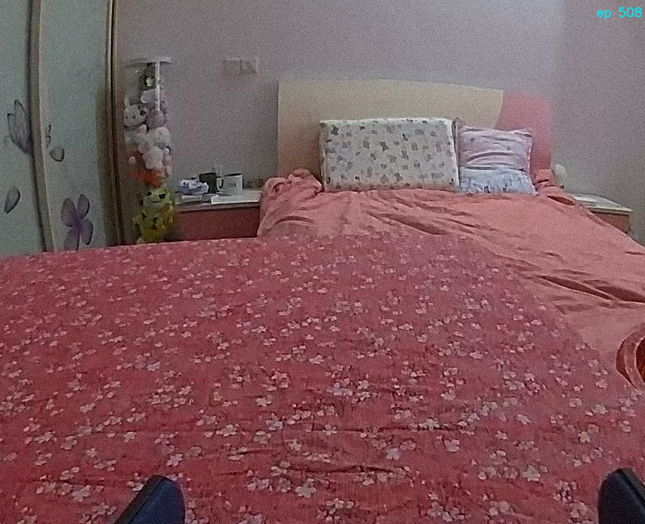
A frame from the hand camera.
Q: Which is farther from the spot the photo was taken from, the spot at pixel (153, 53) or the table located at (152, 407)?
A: The spot at pixel (153, 53).
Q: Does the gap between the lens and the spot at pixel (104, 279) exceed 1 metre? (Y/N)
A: N.
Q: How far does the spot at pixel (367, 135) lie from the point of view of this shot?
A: 2.40 metres.
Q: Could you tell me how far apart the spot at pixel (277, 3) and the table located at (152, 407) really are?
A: 2.52 metres.
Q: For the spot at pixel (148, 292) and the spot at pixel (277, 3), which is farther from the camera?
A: The spot at pixel (277, 3).
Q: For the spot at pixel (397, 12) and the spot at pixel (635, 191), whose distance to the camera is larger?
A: The spot at pixel (635, 191).
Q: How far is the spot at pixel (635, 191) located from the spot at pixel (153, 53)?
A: 3.03 metres.
